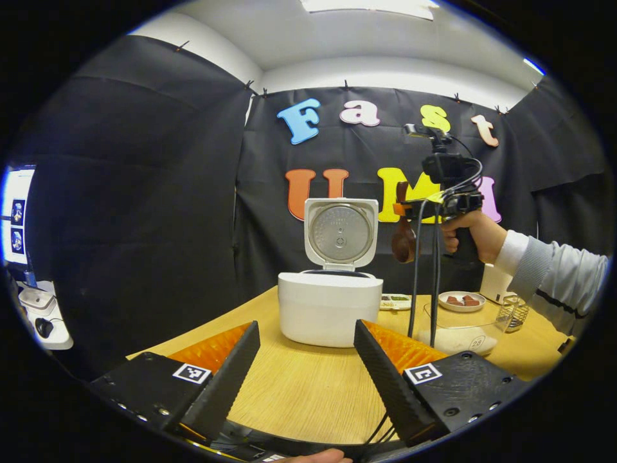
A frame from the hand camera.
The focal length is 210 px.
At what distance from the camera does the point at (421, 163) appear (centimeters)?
83.3 centimetres

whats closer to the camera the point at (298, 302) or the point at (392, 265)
the point at (298, 302)

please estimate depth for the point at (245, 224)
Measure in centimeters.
100.2 centimetres

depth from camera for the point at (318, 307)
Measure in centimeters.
36.0 centimetres

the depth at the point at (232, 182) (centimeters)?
95.7 centimetres

